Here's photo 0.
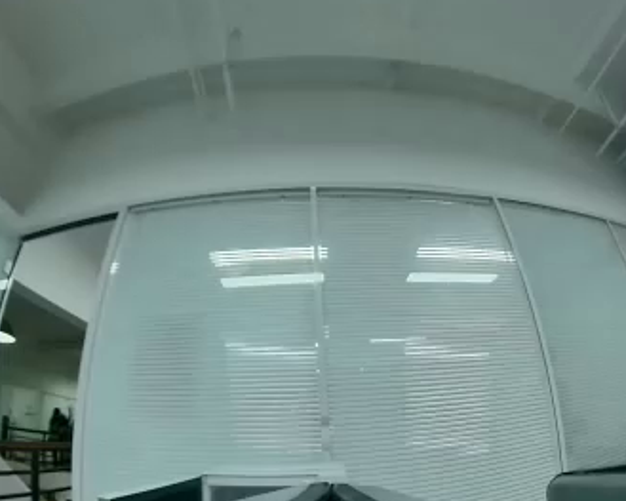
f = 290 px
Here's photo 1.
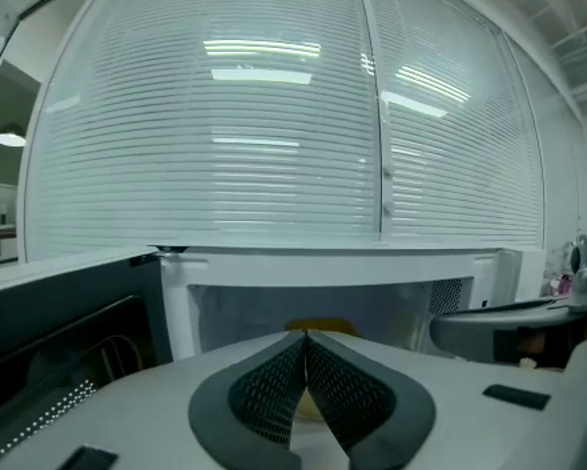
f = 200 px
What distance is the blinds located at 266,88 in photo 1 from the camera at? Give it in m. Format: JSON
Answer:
{"estimate_m": 0.44}
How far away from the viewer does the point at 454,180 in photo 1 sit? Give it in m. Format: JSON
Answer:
{"estimate_m": 0.50}
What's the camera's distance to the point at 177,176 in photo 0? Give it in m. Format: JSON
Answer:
{"estimate_m": 1.74}
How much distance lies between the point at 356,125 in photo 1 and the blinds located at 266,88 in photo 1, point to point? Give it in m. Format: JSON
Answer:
{"estimate_m": 0.25}
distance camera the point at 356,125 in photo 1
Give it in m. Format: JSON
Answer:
{"estimate_m": 0.46}
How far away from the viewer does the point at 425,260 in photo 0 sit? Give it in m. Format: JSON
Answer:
{"estimate_m": 1.39}
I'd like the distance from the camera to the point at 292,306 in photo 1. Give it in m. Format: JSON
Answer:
{"estimate_m": 0.42}
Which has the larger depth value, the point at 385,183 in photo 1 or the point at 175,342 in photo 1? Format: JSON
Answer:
{"estimate": "point at 385,183 in photo 1"}
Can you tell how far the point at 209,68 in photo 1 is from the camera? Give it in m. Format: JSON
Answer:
{"estimate_m": 0.42}
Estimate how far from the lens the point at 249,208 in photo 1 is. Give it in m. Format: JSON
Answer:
{"estimate_m": 0.45}
